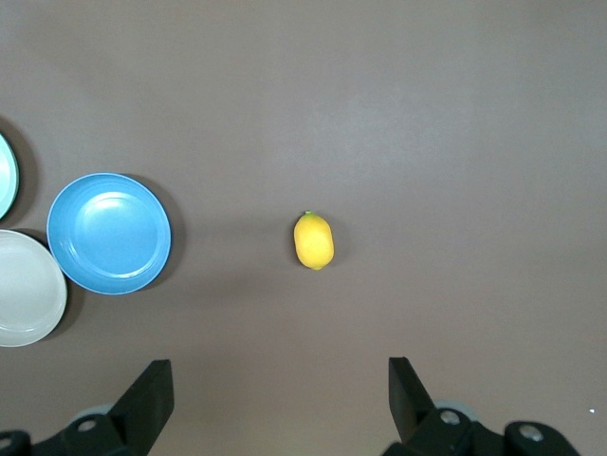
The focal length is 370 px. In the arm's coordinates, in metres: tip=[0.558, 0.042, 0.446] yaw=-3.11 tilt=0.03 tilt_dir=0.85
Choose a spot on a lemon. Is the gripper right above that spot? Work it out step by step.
Lemon: pixel (313, 235)
Going straight down, the gripper lands at: (300, 233)
Gap right in the picture ≈ 0.019 m
Gap up in the picture ≈ -0.003 m
Picture right, in the arm's axes = (cos(yaw), sin(yaw)) = (cos(-3.11), sin(-3.11)) = (-1.000, -0.032)
Picture up, in the arm's axes = (-sin(yaw), cos(yaw)) = (0.032, -1.000)
Move = gap right · picture right + gap up · picture up = 0.019 · (-1.000, -0.032) + (-0.003) · (0.032, -1.000) = (-0.019, 0.002) m
Target = tip + move = (0.558, 0.042) + (-0.019, 0.002) = (0.539, 0.044) m
Distance to move = √((-0.019)² + 0.002²) = 0.019 m
Lined up (within 0.02 m)? 0.019 < 0.02, so yes
